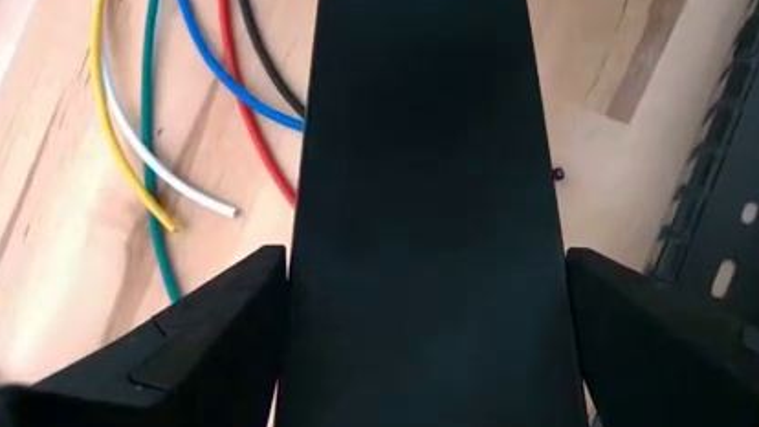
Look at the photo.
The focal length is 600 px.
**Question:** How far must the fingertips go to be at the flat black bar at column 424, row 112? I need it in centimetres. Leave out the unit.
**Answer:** 3.1

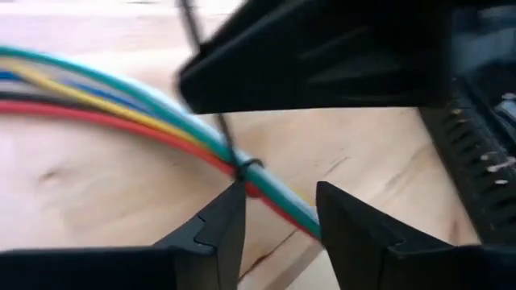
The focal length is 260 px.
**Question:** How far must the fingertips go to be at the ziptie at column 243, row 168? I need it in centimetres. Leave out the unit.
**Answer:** 4.3

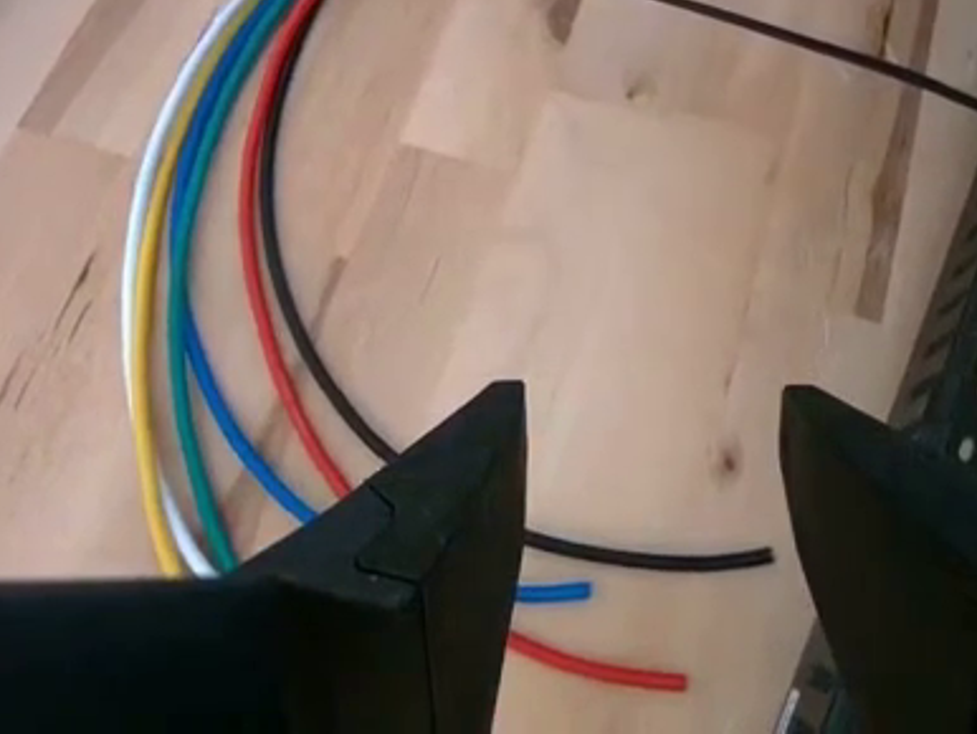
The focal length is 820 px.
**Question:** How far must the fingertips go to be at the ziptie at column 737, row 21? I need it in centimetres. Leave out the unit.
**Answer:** 23.9

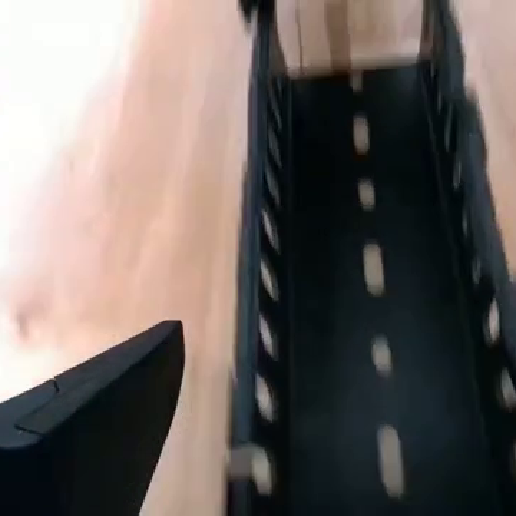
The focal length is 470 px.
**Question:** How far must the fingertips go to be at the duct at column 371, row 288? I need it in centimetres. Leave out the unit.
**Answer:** 2.4

